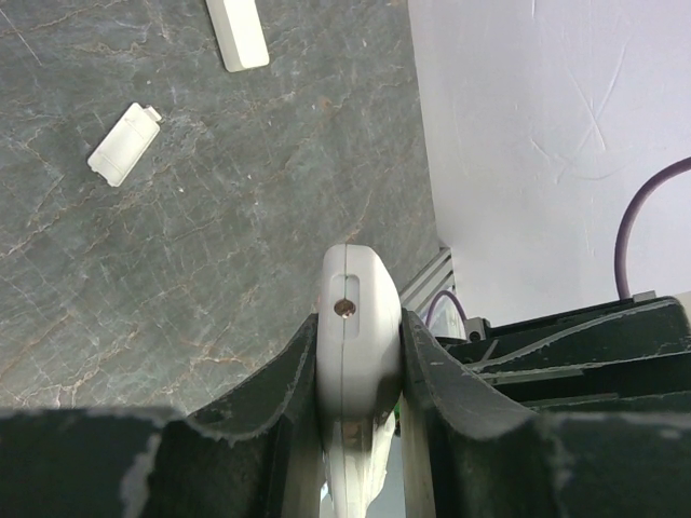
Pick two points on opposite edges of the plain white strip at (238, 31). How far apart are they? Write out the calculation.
Actual size ≈ 3.7 cm
Edge pixels: (216, 38), (260, 26)
Size in the image = √((260 − 216)² + (38 − 26)²) = 46 px
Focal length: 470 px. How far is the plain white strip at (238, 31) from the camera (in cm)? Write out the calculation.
Depth = focal length × actual size / size in the image = 470 × 3.7 / 46 = 37.8 cm
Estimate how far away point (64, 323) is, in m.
0.27
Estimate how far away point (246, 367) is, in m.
0.41
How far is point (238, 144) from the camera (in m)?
0.39
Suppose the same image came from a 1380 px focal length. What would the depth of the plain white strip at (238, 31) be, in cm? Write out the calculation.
Depth = focal length × actual size / size in the image = 1380 × 3.7 / 46 = 111.0 cm
